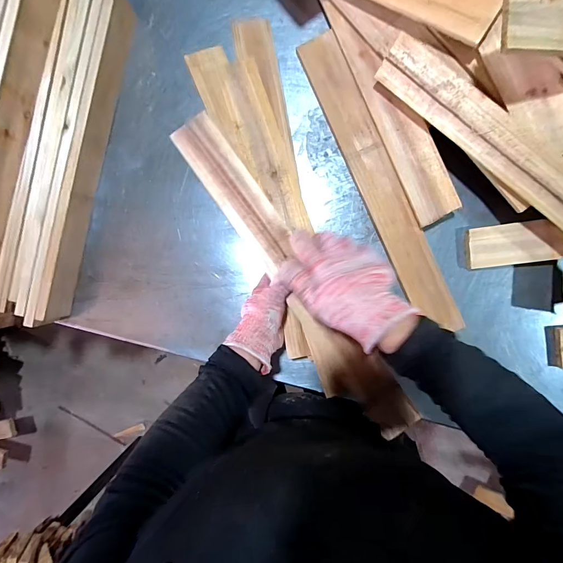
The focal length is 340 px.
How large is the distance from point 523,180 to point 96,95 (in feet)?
1.957

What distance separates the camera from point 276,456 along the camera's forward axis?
231 millimetres

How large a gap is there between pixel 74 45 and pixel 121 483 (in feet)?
1.837

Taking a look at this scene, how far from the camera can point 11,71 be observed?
0.439m

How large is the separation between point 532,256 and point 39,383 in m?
1.614

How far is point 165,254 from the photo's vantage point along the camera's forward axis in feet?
1.803

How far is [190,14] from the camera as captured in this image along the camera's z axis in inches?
20.73

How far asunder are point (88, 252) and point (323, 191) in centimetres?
38.8

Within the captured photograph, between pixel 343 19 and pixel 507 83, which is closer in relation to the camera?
pixel 507 83

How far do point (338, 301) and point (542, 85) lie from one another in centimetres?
35.8

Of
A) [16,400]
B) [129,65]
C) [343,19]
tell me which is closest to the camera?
[343,19]

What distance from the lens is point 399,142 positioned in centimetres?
48.1

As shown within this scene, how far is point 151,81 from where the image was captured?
534 millimetres

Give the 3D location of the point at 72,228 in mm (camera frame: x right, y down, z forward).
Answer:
(-311, -80, 519)

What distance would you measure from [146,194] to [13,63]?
21.5cm

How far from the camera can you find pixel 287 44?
20.20 inches

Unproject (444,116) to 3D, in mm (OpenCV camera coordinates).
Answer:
(212, -215, 434)

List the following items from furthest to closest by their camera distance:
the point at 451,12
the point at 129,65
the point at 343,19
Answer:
1. the point at 129,65
2. the point at 343,19
3. the point at 451,12

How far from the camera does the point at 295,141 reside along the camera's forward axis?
52.2 cm

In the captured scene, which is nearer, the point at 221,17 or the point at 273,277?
the point at 273,277

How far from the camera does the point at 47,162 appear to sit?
495 millimetres

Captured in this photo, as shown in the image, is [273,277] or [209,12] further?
[209,12]

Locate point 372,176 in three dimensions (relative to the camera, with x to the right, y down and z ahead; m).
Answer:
(0.135, -0.157, 0.502)
